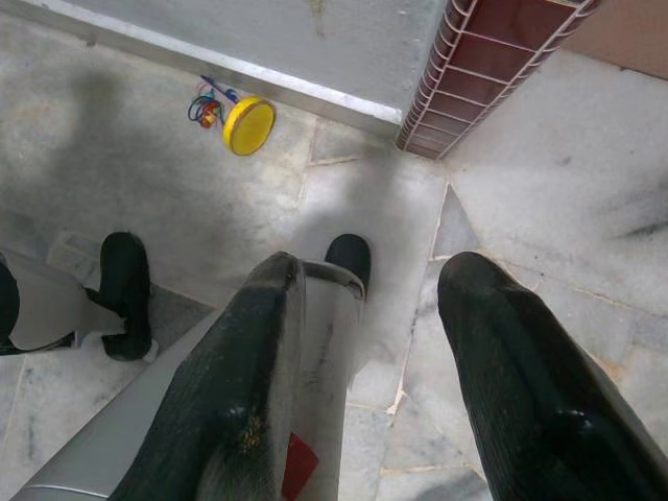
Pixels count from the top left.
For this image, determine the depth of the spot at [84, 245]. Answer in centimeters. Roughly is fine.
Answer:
66 centimetres
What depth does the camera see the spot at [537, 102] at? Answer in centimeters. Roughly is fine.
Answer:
60 centimetres
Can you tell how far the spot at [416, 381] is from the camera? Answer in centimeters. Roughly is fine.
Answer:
63 centimetres
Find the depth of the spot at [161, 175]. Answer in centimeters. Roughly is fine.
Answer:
65 centimetres
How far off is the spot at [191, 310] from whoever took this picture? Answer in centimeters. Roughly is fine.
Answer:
66 centimetres
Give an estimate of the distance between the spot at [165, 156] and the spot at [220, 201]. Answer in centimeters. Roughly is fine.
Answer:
11 centimetres
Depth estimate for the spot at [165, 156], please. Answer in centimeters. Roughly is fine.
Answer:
64 centimetres
